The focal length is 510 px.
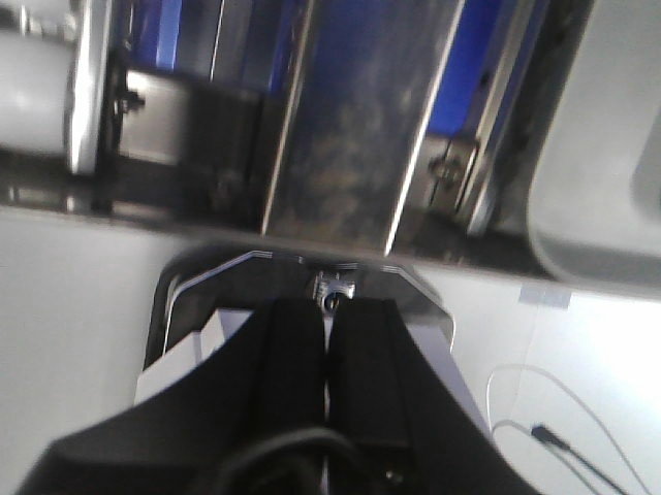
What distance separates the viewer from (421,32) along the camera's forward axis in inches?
8.01

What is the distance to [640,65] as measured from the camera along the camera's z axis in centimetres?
22.3

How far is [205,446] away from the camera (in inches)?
2.53

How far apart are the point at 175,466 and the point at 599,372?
4.750ft

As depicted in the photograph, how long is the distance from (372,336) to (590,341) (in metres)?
1.321

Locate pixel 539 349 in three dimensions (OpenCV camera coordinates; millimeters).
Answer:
(510, 288, 1183)

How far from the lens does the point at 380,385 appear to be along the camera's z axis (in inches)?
3.33

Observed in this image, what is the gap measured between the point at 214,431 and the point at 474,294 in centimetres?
111.0

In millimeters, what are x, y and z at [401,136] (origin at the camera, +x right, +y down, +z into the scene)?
(35, -38, 217)

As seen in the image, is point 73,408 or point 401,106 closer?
point 401,106

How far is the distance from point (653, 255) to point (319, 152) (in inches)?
7.04

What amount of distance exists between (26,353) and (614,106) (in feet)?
3.188

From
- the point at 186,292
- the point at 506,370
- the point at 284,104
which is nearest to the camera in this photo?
the point at 284,104

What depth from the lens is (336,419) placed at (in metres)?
0.077

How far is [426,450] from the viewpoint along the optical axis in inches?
2.72

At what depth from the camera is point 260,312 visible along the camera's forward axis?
0.109 m

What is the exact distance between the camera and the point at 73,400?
3.056 feet

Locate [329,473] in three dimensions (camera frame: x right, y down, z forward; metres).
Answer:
(0.002, 0.035, 0.072)

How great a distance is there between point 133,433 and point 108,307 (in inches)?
36.58

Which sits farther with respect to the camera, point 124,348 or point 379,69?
point 124,348

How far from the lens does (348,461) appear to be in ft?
0.234

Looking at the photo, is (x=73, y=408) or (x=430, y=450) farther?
(x=73, y=408)

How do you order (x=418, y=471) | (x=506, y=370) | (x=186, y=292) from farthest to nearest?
(x=506, y=370) → (x=186, y=292) → (x=418, y=471)
